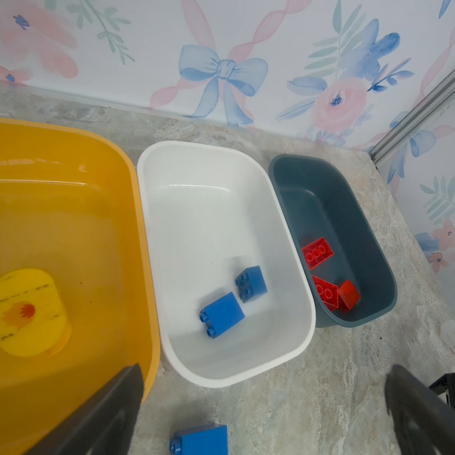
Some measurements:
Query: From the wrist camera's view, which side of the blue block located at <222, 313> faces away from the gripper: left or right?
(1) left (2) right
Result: (1) left
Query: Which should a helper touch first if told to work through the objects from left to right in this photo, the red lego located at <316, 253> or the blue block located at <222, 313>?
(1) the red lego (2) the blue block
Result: (2) the blue block
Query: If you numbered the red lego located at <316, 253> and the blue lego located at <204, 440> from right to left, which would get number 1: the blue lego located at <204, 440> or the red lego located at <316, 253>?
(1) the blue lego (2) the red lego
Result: (2) the red lego
